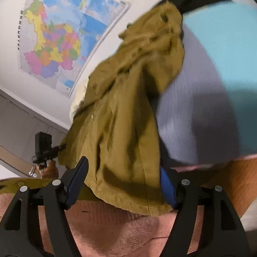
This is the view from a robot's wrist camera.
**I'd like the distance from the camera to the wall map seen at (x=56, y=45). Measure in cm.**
52.4 centimetres

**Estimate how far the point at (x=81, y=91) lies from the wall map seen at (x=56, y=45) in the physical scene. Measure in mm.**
388 millimetres

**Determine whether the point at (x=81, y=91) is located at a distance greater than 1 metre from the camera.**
No

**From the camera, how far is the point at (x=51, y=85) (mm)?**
898 millimetres

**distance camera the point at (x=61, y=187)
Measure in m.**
0.069 metres

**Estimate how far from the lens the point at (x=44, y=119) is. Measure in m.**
1.488 metres

